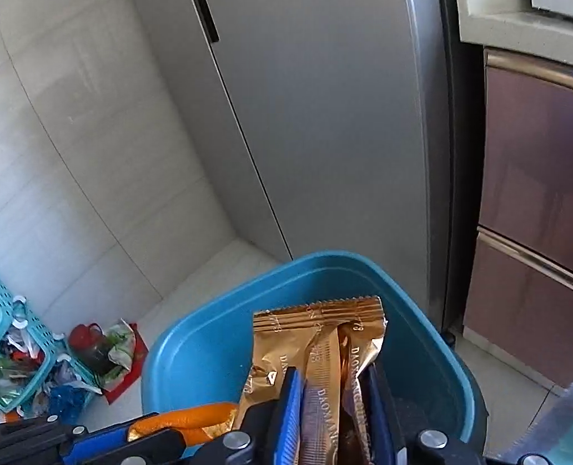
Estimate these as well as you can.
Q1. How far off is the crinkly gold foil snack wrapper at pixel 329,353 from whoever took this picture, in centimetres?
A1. 12 cm.

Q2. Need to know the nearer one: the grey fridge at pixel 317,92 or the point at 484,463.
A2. The point at 484,463 is closer.

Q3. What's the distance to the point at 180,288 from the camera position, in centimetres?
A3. 132 cm from the camera.

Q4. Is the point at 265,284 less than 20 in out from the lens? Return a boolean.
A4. true

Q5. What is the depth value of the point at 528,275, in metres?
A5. It's roughly 0.48 m from the lens.

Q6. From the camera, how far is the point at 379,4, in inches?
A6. That's 14 in.

